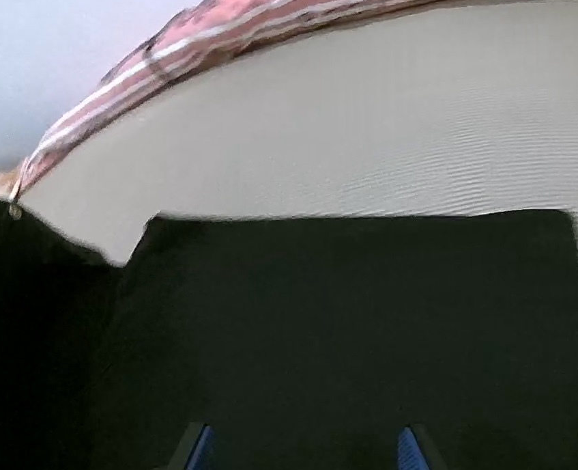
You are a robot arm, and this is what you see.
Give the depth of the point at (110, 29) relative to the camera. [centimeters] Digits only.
64.1
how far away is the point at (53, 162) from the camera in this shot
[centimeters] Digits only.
62.2
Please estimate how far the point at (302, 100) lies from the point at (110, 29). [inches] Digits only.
20.1
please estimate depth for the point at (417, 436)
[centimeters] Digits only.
9.5
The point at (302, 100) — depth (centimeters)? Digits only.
34.7
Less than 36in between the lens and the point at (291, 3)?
Yes.
